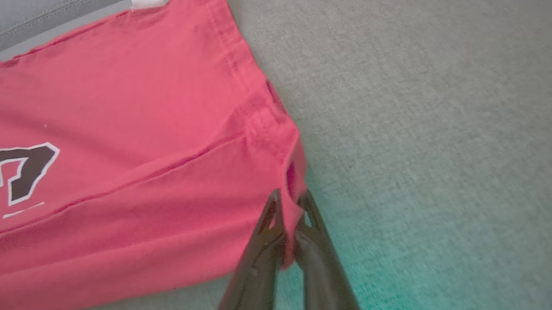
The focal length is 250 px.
Tell me how far it is between the point at (x=233, y=142) and the point at (x=184, y=248). Measure in centimetres. Just the number.

5.7

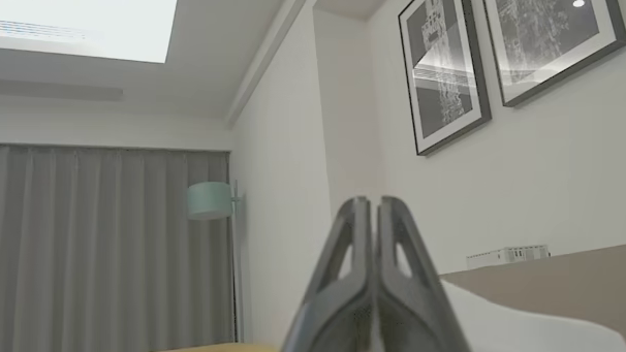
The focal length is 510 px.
Tell me how far it is between the point at (x=575, y=185) and the point at (x=55, y=160). Measure in centimetres. Just the number.

344.7

